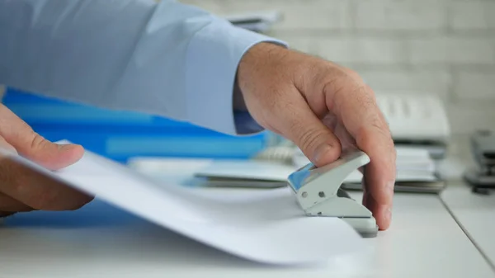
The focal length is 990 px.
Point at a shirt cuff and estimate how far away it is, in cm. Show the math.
Location: (219, 77)
Endpoints: (216, 130), (222, 19)
Apparent size = √((222 − 216)² + (130 − 19)²) = 111 px
Physical size ≈ 8.6 cm
Depth = focal length × physical size / apparent size = 990 × 8.6 / 111 = 76.7 cm
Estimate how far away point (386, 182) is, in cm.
64.1
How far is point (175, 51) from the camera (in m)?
0.774
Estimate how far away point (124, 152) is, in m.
1.036
